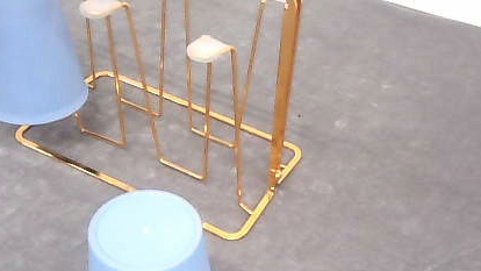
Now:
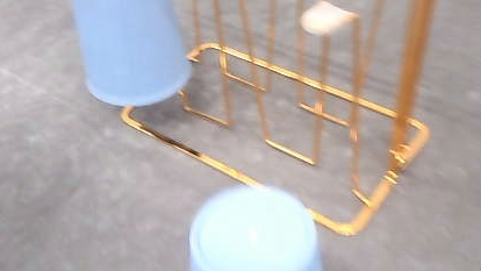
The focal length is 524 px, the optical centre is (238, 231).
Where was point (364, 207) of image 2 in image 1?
[247, 217]
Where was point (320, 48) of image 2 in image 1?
[205, 77]
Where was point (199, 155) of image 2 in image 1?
[95, 173]
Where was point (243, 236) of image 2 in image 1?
[136, 230]
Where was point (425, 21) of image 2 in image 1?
[289, 55]
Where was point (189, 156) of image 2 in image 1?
[86, 173]
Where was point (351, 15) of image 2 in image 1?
[229, 47]
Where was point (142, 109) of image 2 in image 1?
[37, 129]
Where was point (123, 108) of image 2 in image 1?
[18, 128]
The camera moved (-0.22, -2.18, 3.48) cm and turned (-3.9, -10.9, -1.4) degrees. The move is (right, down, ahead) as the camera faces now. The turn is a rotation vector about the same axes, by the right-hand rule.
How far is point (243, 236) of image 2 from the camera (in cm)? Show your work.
In image 1: (136, 230)
Lens distortion: small
Without the rotation = (136, 230) rotated by (3.9, 10.9, 1.4) degrees = (237, 193)
Disparity in y = 193 − 236 = -43 px
Pixels from centre = 193 − 231 = -38 px
Depth = (focal length × move down − pixels from centre × move ahead) ÷ disparity = (524 × (-2.18) − (-38) × 3.48) ÷ (-43) = (-1142.32 − (-132.24)) ÷ (-43) = -1010.08 ÷ (-43) = 23.5 cm
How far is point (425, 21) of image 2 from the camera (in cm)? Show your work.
In image 1: (289, 55)
Lens distortion: small
Without the rotation = (289, 55) rotated by (3.9, 10.9, 1.4) degrees = (401, 9)
Disparity in x = 401 − 425 = -24 px
Pixels from centre = 401 − 238 = 163 px
Depth = (focal length × move right − pixels from centre × move ahead) ÷ disparity = (524 × (-0.22) − 163 × 3.48) ÷ (-24) = (-115.28 − 567.24) ÷ (-24) = -682.52 ÷ (-24) = 28.4 cm
